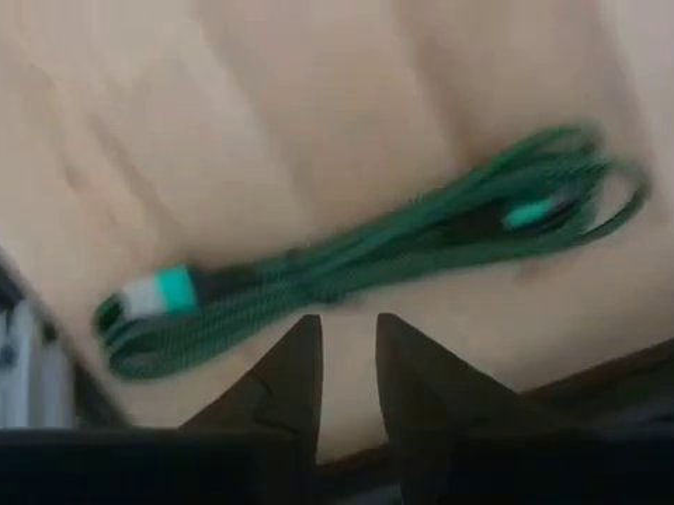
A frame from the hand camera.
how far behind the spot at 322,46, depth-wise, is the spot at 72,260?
about 2.8 cm
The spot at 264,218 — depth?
about 14.6 cm
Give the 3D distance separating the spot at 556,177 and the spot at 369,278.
about 6.0 cm
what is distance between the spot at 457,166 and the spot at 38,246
about 14.4 cm
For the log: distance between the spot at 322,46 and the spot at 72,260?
about 11.1 cm
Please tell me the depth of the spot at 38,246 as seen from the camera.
about 15.4 cm
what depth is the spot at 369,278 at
about 14.3 cm
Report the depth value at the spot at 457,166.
about 13.7 cm
